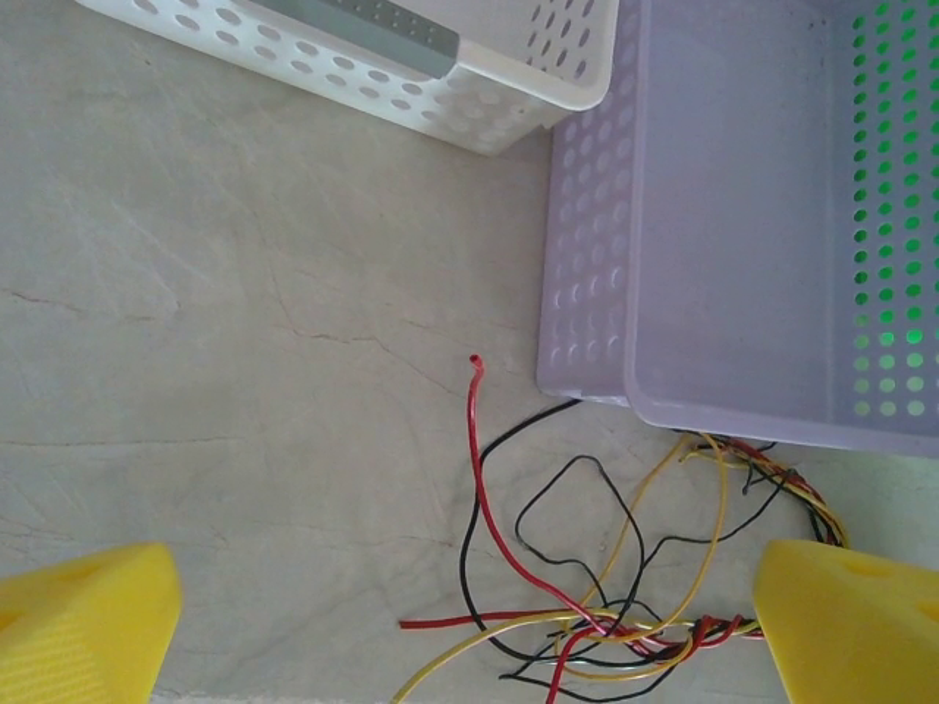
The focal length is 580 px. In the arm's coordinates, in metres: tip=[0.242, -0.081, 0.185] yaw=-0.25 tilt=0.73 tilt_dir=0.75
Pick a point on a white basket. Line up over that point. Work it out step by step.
White basket: pixel (501, 91)
Going straight down, the gripper lands at: (288, 489)
Error right in the image ≈ 0.064 m
Error up in the image ≈ 0.157 m
Image right, in the arm's axes = (cos(yaw), sin(yaw)) = (cos(-0.25), sin(-0.25)) = (0.969, -0.247)
Image up, in the arm's axes = (-sin(yaw), cos(yaw)) = (0.247, 0.969)
Move = error right * image right + error up * image up = 0.064 * (0.969, -0.247) + 0.157 * (0.247, 0.969) = (0.101, 0.136) m
New position = tip + move = (0.242, -0.081) + (0.101, 0.136) = (0.343, 0.055) m
Distance to move = sqrt(0.101^2 + 0.136^2) = 0.169 m
Already lined up (within 0.02 m)? 0.169 >= 0.02, so no
